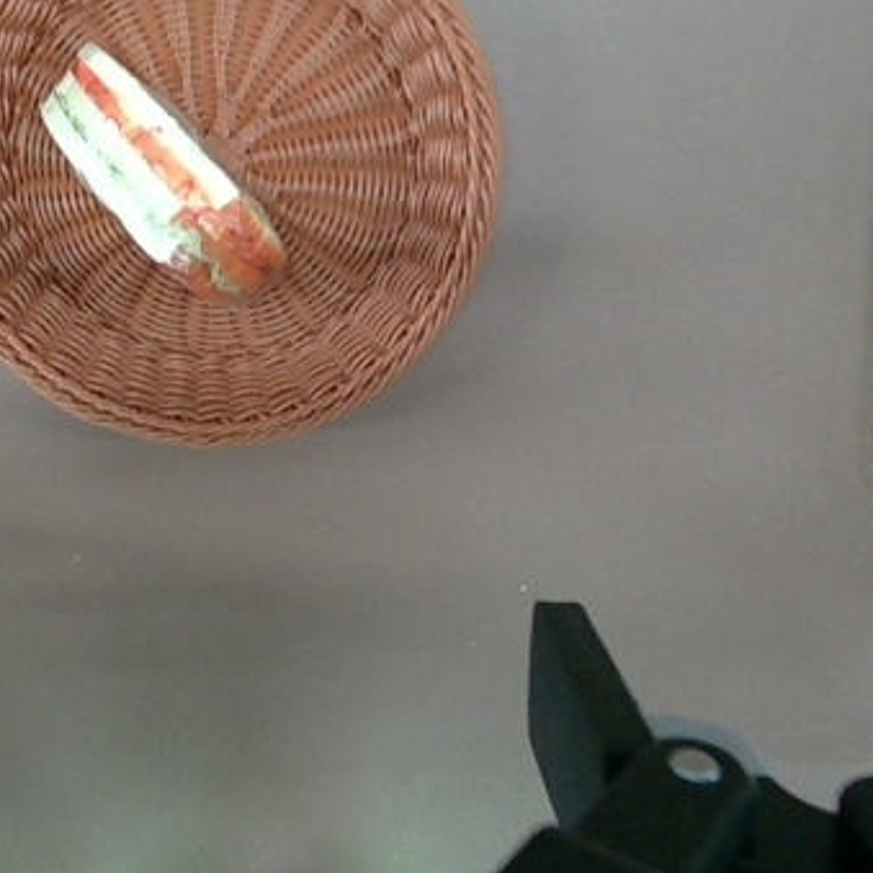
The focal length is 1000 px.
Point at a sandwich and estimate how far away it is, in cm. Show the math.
Pixel: (163, 176)
Edges: (118, 217), (199, 141)
Span in pixels = sqrt((199 - 118)^2 + (217 - 141)^2) = 111 px
Actual span: about 5.0 cm
Distance = focal length * actual span / span in pixels = 1000 * 5.0 / 111 = 45.0 cm
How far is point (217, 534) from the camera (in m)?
0.607
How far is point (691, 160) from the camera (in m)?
0.550
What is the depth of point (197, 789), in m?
0.653
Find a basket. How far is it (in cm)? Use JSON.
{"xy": [364, 52], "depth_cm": 52.6}
